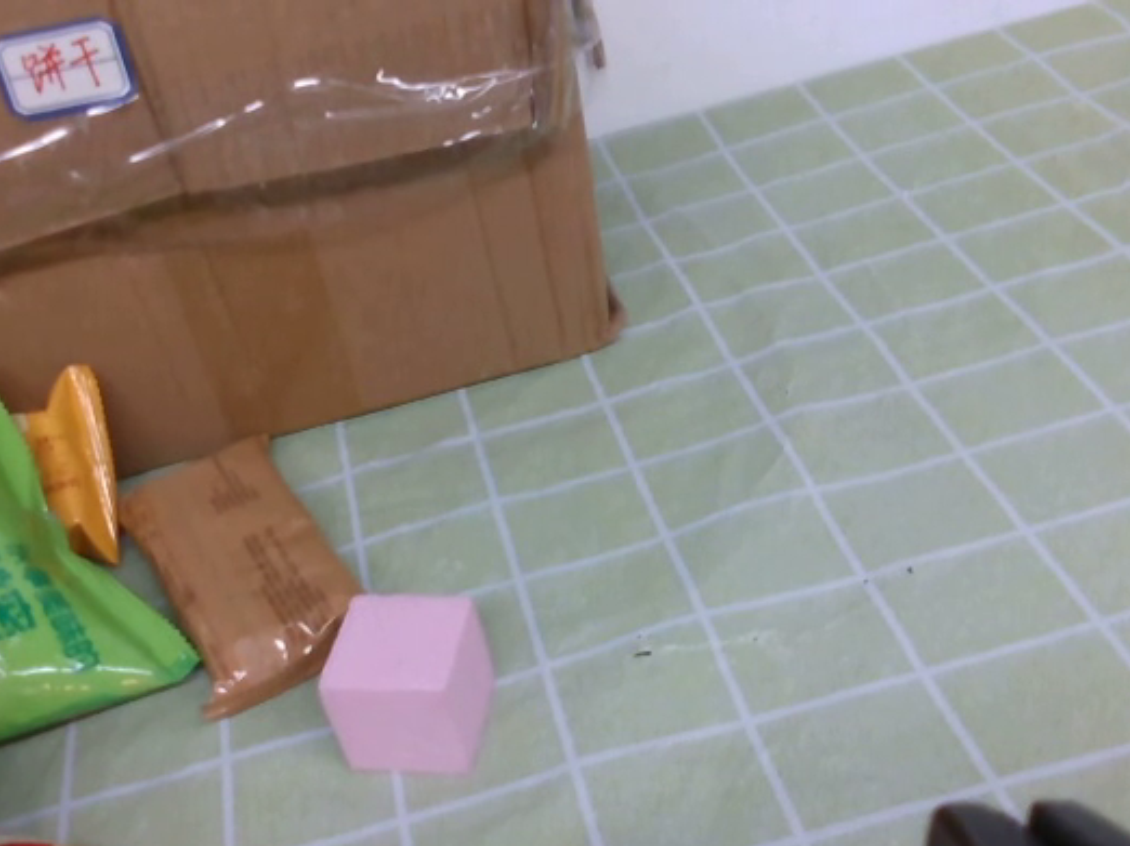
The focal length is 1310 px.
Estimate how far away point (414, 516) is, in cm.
46.2
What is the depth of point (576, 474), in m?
0.46
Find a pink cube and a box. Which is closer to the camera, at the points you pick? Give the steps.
Pink cube: at (408, 671), depth ≈ 35.5 cm
Box: at (336, 247), depth ≈ 46.0 cm
Compare the depths: 35.5 < 46.0
Closer to the camera: pink cube
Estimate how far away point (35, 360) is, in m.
0.47
